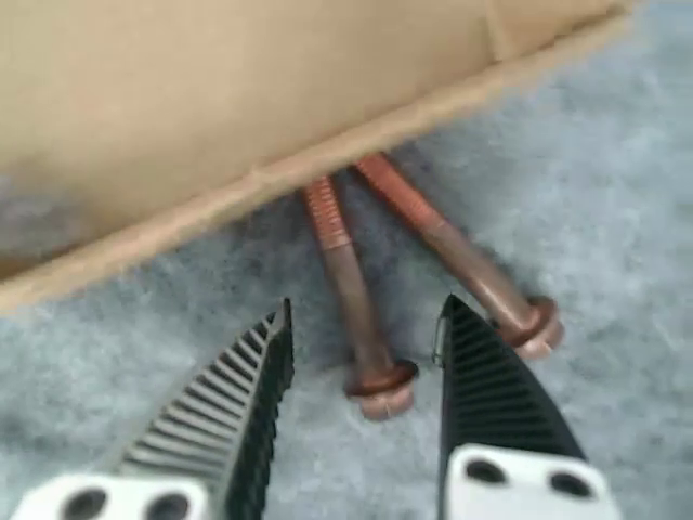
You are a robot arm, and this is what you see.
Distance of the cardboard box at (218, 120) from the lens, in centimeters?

12.1 cm

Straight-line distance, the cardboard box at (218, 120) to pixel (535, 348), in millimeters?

100 mm

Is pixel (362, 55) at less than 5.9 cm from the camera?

nope

